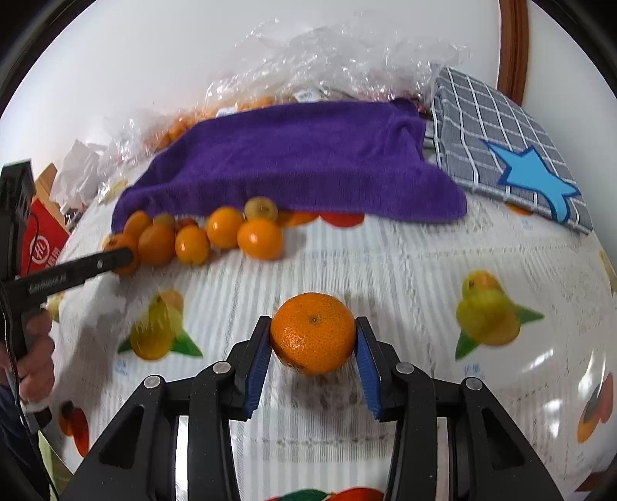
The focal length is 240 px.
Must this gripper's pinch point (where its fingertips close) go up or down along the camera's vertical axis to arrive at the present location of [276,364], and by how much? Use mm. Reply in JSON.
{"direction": "down", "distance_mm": 24}

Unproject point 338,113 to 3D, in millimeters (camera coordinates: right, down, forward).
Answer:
(38, -220, 302)

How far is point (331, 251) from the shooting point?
17.8 centimetres

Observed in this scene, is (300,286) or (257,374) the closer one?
(257,374)

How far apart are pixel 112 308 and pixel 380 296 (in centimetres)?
24.0

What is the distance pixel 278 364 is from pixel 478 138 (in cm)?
34.7

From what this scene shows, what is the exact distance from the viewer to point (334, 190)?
188 millimetres

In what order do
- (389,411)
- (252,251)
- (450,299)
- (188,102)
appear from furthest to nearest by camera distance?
1. (188,102)
2. (252,251)
3. (450,299)
4. (389,411)

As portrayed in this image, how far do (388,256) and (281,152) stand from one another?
7.52 inches

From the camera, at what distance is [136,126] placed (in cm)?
32.9

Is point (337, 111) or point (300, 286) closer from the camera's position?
point (300, 286)

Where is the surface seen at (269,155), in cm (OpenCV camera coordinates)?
(-5.4, -13.2, 27.1)

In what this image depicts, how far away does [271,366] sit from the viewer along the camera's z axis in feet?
0.43

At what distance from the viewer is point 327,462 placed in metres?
0.09

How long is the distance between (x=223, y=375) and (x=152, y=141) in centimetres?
48.5

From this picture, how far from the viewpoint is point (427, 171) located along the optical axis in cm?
16.2

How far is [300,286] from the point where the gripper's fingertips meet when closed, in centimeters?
4.0

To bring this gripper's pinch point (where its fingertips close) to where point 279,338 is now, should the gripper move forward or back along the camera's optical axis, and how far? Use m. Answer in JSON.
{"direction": "back", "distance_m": 0.026}

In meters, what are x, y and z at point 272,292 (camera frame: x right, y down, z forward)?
(-0.028, 0.021, 0.163)

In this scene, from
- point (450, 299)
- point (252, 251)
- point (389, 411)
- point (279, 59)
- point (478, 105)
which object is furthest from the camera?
point (279, 59)

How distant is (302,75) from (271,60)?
85 millimetres

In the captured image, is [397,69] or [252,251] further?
[397,69]

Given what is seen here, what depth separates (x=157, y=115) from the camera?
34.9 centimetres

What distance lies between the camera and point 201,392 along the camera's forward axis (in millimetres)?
61

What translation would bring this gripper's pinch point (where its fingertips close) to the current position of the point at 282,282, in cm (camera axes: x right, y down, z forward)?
(-2.3, -2.2, 3.8)

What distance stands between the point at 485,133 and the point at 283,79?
0.36 meters

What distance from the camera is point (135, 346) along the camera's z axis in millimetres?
142
